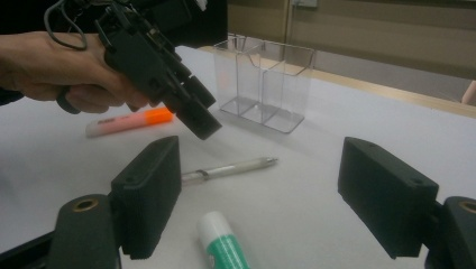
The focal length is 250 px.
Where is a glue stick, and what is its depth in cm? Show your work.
Pixel: (225, 248)
Endpoints: (206, 252), (235, 237)
Apparent size = sqrt((235 - 206)^2 + (252 - 237)^2) = 33 px
Real size ≈ 2.4 cm
Distance from the camera = focal length * real size / apparent size = 250 * 2.4 / 33 = 18.2 cm
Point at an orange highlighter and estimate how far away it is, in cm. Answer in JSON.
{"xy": [131, 122], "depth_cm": 35.1}
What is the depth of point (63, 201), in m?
0.249
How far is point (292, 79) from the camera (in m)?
0.289
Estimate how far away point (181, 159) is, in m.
0.299
